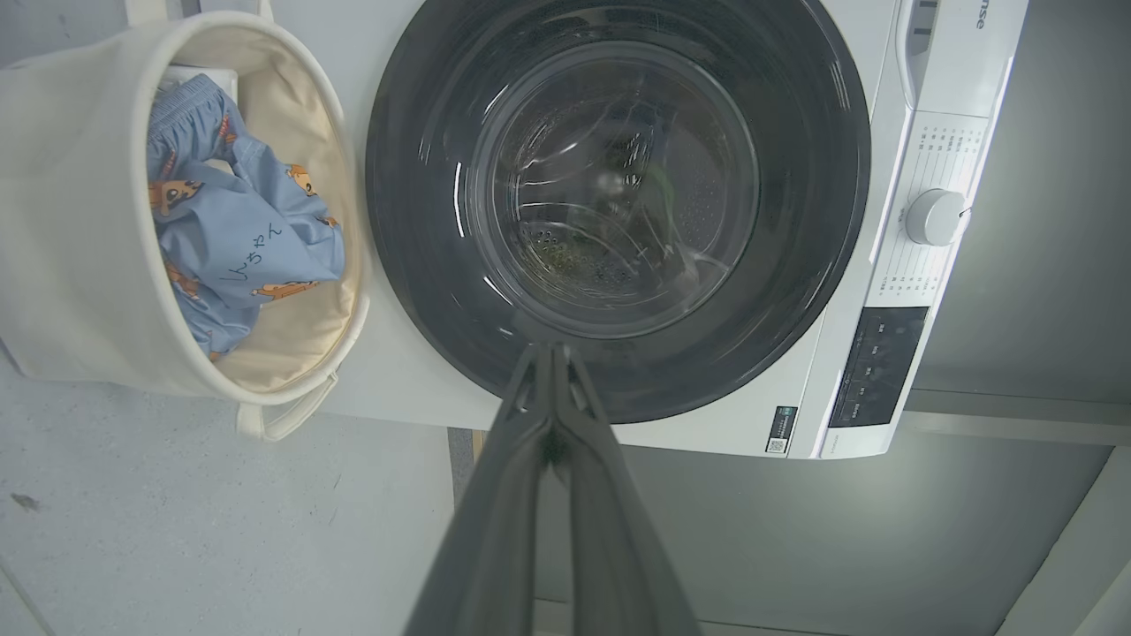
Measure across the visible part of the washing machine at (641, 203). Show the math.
Real size: about 59.0 cm
Opposite edges: (363, 176), (960, 235)
Size in the image = sqrt((960 - 363)^2 + (235 - 176)^2) = 600 px
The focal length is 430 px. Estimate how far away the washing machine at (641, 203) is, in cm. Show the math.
Distance = focal length * real size / size in the image = 430 * 59.0 / 600 = 42.3 cm
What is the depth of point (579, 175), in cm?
47.5
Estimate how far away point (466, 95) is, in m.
0.43
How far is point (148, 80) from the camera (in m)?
0.24
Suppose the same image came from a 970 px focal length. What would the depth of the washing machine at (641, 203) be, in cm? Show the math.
Distance = focal length * real size / size in the image = 970 * 59.0 / 600 = 95.4 cm
